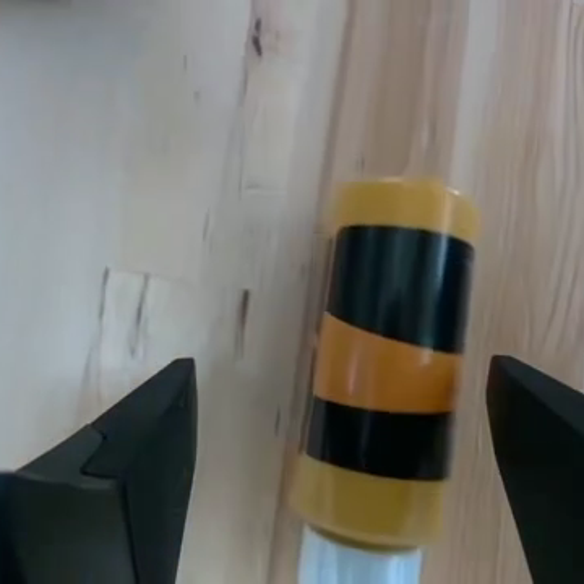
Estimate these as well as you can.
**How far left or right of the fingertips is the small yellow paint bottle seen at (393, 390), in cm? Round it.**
Right: 1 centimetre

